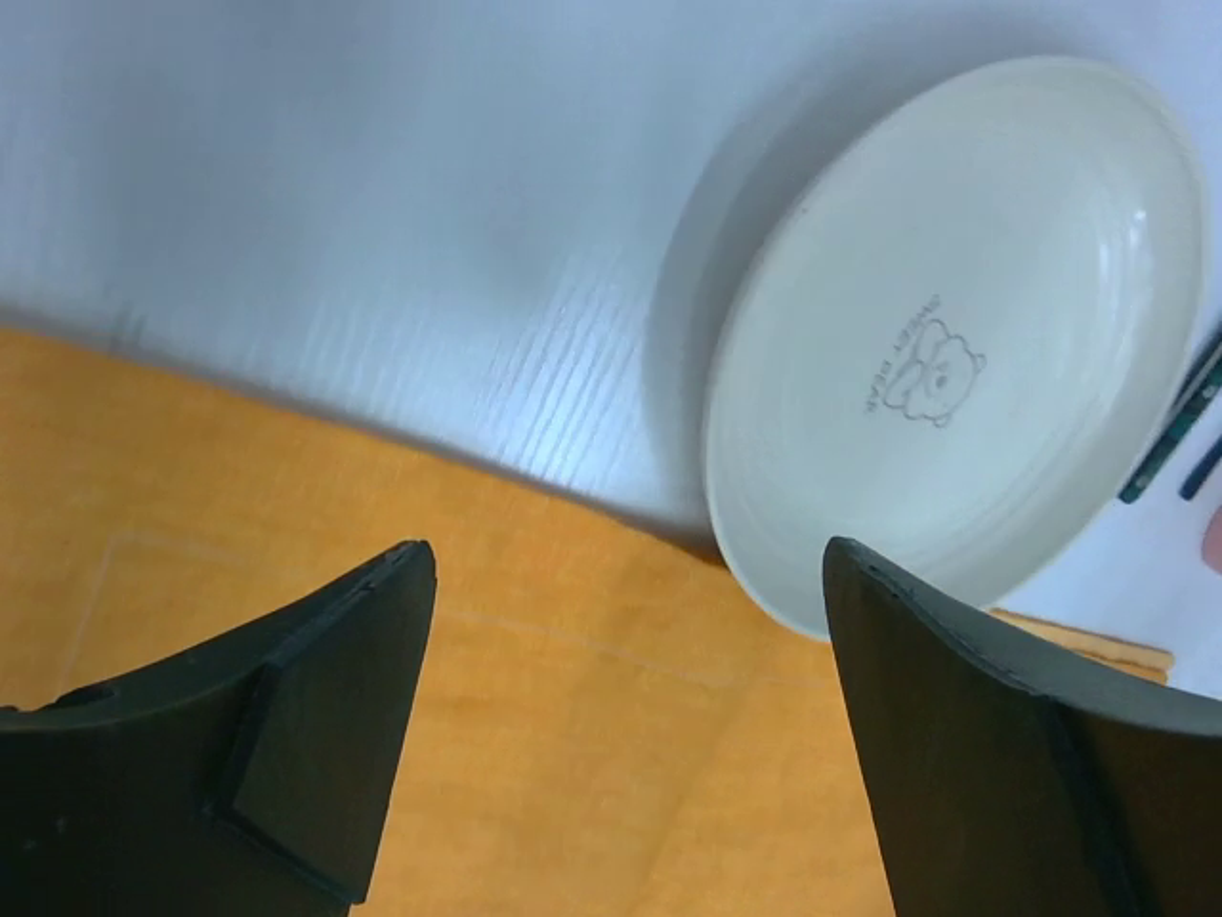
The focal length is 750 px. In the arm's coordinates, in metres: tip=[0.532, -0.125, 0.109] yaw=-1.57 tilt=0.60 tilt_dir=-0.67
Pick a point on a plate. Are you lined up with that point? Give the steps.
Plate: pixel (955, 363)
Going straight down, the gripper lands at: (523, 427)
Error right in the picture ≈ 0.157 m
Error up in the picture ≈ 0.001 m
Picture right, in the arm's axes = (cos(yaw), sin(yaw)) = (cos(-1.57), sin(-1.57)) = (0.001, -1.000)
Picture up, in the arm's axes = (-sin(yaw), cos(yaw)) = (1.000, 0.001)
Move = error right × picture right + error up × picture up = 0.157 × (0.001, -1.000) + 0.001 × (1.000, 0.001) = (0.001, -0.157) m
New position = tip + move = (0.532, -0.125) + (0.001, -0.157) = (0.533, -0.282) m
Distance to move = √(0.001² + (-0.157)²) = 0.157 m
Lined up (within 0.02 m)? 0.157 ≥ 0.02, so no
